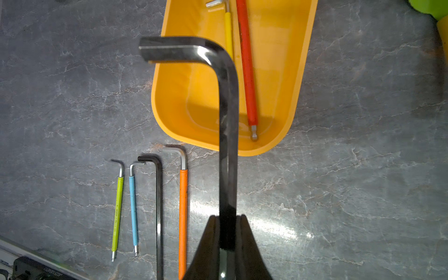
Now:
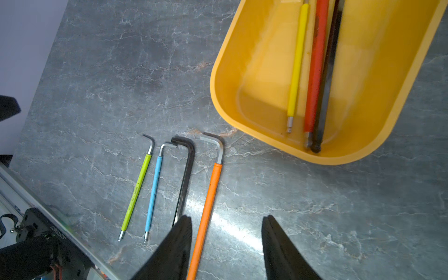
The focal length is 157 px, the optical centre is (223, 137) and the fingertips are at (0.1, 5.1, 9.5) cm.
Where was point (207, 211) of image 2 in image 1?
[183, 213]
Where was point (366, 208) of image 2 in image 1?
[305, 175]
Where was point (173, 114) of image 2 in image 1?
[134, 135]
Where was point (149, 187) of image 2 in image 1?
[128, 206]
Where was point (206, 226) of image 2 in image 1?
[185, 225]
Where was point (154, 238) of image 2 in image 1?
[144, 249]
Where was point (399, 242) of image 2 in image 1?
[331, 194]
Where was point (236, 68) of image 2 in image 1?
[177, 83]
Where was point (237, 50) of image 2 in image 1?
[173, 68]
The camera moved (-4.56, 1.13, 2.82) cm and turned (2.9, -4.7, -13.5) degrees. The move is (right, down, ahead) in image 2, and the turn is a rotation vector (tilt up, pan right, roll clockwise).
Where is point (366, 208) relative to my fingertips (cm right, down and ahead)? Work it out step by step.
Match in image 1: (305, 175)
Lens distortion: small
Corrected for the turn = (305, 175) rotated by (-2.9, 4.7, 13.5) degrees = (311, 206)
Disparity in x = 311 - 366 = -55 px
Pixels from centre = 311 - 223 = 88 px
Depth = (focal length * move right - pixels from centre * move ahead) / disparity = (157 * (-4.56) - 88 * 2.82) / (-55) = (-715.92 - 248.16) / (-55) = -964.08 / (-55) = 17.5 cm
Right of the camera: about 16.0 cm
Down from the camera: about 7.5 cm
From the fingertips = (right, down, depth) - fingertips = (16.0, 7.5, 17.5) - (0.1, 5.1, 9.5) = (15.9, 2.4, 8.0) cm
Would the fingertips close on that exact spot? no
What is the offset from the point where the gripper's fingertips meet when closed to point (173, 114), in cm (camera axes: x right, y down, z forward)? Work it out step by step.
Match in image 1: (134, 135)
Lens distortion: small
Corrected for the turn = (134, 135) rotated by (-2.9, 4.7, 13.5) degrees = (152, 124)
Disparity in x = 152 - 173 = -21 px
Pixels from centre = 152 - 223 = -71 px
Depth = (focal length * move right - pixels from centre * move ahead) / disparity = (157 * (-4.56) - (-71) * 2.82) / (-21) = (-715.92 - (-200.22)) / (-21) = -515.7 / (-21) = 24.6 cm
Right of the camera: about -7.9 cm
Down from the camera: about -3.3 cm
From the fingertips = (right, down, depth) - fingertips = (-7.9, -3.3, 24.6) - (0.1, 5.1, 9.5) = (-8.0, -8.4, 15.1) cm
Would the fingertips close on that exact spot? no
